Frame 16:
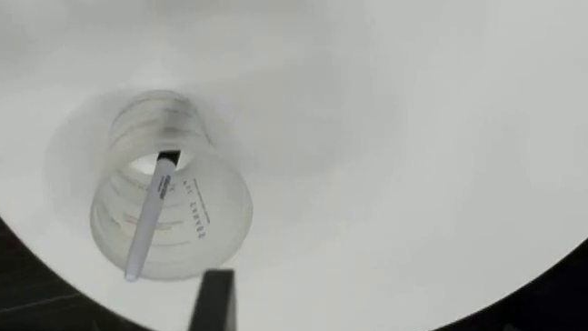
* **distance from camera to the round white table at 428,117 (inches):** 20.6
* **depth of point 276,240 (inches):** 21.4
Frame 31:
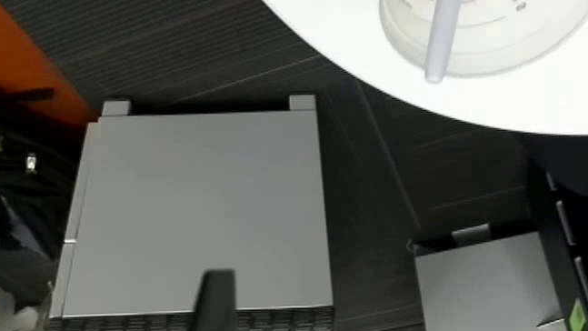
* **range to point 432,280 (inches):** 67.4
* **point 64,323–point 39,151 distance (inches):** 16.6
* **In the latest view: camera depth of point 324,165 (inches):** 62.4
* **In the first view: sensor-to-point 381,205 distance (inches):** 21.8
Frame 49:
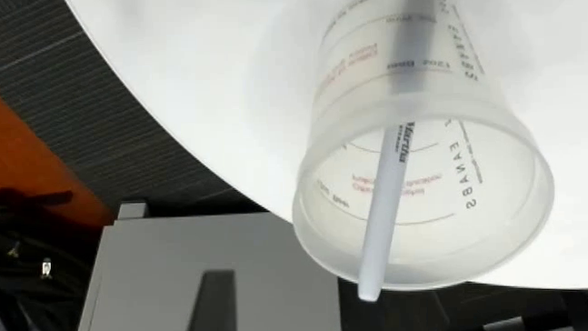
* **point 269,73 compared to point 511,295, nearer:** point 269,73
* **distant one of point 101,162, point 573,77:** point 101,162
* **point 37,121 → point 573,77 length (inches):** 44.3
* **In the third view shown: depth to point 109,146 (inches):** 52.0
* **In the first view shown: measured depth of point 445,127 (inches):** 20.9
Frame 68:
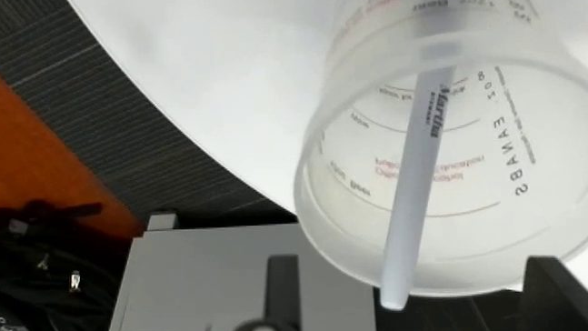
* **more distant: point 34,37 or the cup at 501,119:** point 34,37
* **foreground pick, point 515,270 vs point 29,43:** point 515,270
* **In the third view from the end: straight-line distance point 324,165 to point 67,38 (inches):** 24.7
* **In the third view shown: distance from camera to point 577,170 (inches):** 15.0
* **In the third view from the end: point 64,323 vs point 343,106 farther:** point 343,106
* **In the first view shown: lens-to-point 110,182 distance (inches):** 15.0
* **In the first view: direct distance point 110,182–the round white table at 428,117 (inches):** 10.1
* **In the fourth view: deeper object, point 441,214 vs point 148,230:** point 148,230
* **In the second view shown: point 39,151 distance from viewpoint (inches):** 52.9
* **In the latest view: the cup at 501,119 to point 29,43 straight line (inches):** 41.6
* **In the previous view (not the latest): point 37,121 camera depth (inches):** 50.0
